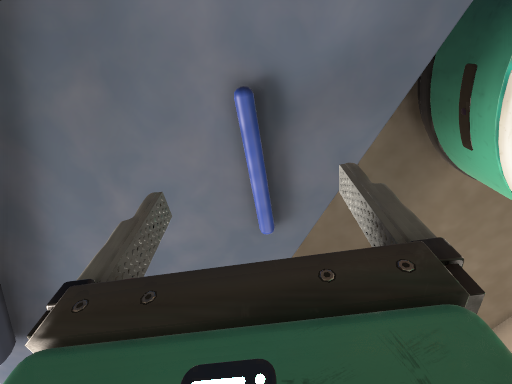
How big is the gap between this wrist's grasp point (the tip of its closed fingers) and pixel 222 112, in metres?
0.071

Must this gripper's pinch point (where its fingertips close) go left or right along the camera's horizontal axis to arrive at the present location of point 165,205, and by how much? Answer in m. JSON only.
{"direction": "left", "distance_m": 0.055}

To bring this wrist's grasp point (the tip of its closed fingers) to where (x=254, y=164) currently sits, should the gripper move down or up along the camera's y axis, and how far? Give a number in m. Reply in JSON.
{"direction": "up", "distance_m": 0.021}

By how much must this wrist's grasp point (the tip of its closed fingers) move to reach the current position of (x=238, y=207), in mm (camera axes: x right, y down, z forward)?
(-13, 15, 72)

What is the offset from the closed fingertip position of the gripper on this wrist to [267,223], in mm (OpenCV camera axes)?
(13, 28, 64)

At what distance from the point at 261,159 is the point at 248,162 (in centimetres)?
1.0

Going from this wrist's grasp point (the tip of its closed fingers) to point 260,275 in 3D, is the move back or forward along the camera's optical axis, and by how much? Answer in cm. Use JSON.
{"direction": "back", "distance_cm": 9.2}

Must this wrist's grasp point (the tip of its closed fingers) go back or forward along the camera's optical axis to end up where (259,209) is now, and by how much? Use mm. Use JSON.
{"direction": "forward", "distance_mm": 57}

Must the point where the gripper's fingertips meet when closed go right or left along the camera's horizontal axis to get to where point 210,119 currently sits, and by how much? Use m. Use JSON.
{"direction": "left", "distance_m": 0.032}

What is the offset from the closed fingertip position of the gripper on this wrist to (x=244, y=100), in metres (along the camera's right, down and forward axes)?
(-0.005, -0.063, 0.012)

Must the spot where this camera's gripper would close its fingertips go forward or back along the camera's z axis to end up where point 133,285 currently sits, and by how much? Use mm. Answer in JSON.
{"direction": "back", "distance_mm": 87}

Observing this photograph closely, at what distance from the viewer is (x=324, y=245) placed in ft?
2.568

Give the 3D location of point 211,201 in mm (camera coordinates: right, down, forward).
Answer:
(-40, 9, 233)

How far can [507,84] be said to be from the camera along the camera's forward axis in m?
0.325

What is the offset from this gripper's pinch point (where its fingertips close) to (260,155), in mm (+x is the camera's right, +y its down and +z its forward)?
(6, -28, 34)

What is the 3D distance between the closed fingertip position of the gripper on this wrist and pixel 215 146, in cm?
6.4

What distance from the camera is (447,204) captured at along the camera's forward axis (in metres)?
0.716

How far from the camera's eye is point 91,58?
17.6cm

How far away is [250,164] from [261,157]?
0.010 metres

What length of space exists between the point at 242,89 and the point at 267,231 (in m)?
0.122
